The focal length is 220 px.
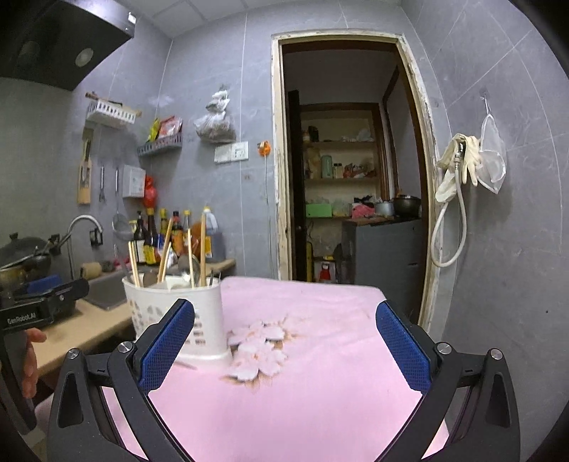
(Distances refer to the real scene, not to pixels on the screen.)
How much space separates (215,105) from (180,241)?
681 mm

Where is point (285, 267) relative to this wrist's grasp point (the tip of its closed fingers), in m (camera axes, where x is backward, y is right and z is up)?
(-0.856, 0.013, -0.098)

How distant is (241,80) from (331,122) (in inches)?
58.09

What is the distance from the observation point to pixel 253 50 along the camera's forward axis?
2.832ft

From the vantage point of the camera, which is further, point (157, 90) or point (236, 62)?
point (157, 90)

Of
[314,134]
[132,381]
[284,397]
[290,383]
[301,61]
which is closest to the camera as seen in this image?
[132,381]

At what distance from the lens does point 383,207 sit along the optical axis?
1.450 metres

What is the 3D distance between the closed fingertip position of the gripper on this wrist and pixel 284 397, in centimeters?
18.3

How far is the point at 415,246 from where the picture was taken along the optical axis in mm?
1196

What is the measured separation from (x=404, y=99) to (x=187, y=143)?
5.076 ft

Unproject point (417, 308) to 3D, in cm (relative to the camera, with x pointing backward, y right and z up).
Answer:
(-99.3, 74.6, -39.1)

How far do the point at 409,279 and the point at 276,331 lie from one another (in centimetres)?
117.5

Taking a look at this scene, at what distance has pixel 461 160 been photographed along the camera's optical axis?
0.587 m

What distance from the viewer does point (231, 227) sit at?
1.001 meters

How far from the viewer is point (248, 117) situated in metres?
0.922

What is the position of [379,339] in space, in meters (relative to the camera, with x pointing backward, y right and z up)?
(-0.315, 0.164, -0.172)

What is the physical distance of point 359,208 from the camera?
189.8cm

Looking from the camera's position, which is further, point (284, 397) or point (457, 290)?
point (457, 290)

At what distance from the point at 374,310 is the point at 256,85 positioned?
1.078 m

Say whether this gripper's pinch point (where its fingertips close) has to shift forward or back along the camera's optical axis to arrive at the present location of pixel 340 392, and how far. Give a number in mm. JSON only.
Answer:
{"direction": "forward", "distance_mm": 86}

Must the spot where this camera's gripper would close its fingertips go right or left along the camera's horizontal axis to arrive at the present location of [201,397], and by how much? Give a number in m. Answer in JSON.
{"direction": "left", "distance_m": 0.103}

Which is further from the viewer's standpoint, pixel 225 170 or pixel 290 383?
pixel 225 170

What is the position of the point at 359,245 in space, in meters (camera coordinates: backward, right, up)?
(-1.235, 0.454, -0.047)

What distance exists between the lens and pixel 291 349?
326 mm

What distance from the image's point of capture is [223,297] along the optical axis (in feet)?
1.799

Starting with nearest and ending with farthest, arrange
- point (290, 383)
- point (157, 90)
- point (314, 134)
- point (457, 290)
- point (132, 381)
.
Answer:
1. point (132, 381)
2. point (290, 383)
3. point (457, 290)
4. point (157, 90)
5. point (314, 134)

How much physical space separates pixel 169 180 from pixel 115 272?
56.3 centimetres
